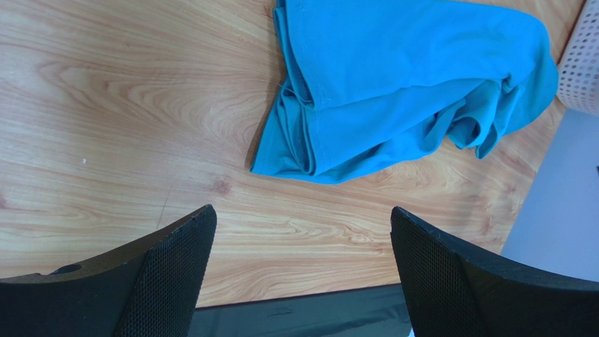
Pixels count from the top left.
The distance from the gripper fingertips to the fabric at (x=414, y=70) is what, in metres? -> around 0.248 meters
